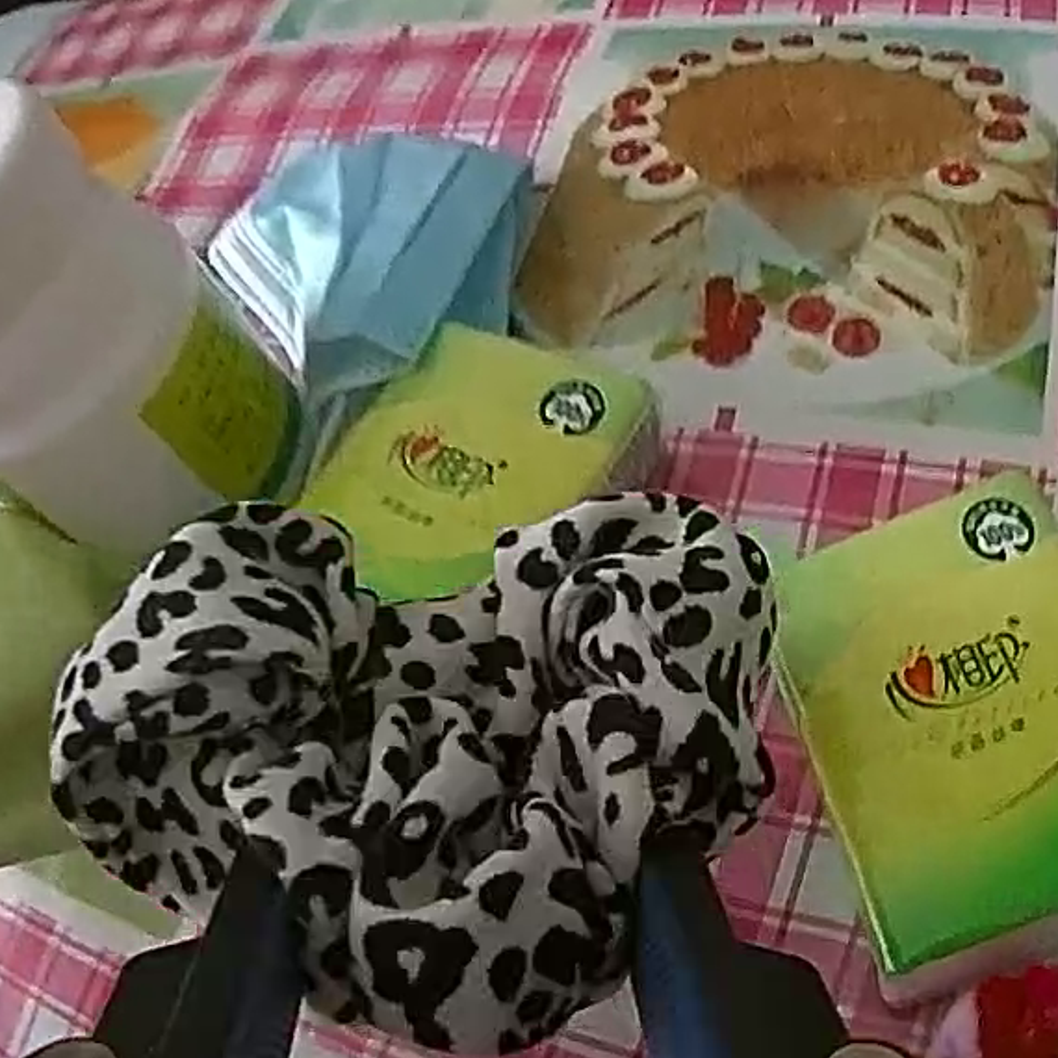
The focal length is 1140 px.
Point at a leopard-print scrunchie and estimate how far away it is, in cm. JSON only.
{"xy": [459, 774], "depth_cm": 11.4}
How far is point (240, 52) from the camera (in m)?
0.335
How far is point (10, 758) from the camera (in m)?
0.175
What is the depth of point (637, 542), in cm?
13.3
